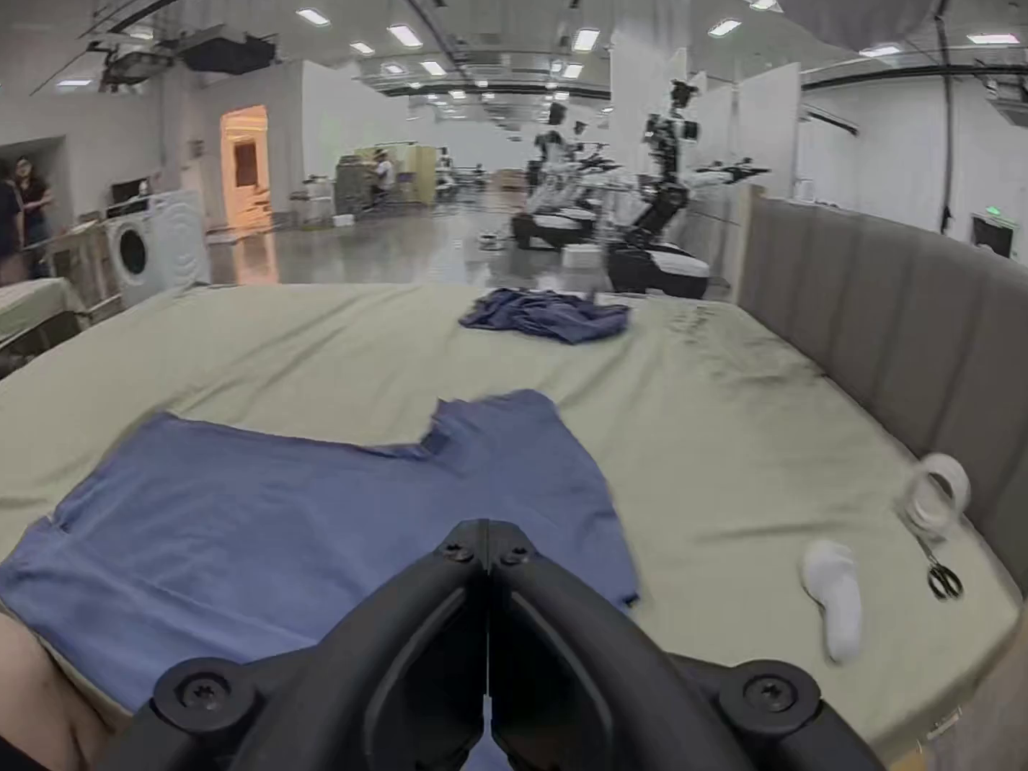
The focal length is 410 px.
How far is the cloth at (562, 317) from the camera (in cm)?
93.2
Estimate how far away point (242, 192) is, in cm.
680.2
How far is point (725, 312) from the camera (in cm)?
103.7
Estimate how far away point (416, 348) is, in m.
0.77
